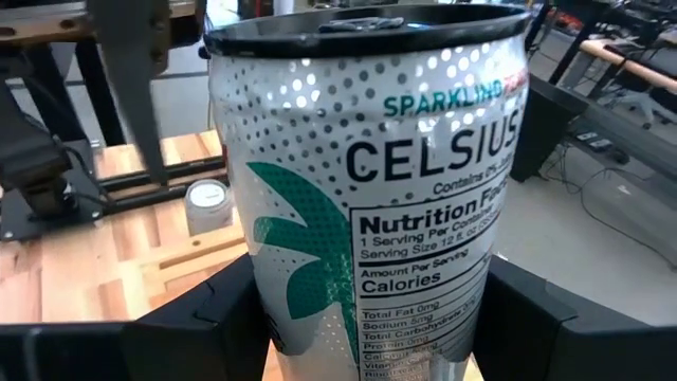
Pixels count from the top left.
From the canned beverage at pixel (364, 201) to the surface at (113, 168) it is 0.74 m.
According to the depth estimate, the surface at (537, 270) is 1.84 m from the camera.
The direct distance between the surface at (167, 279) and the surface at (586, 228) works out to 2.56 m.
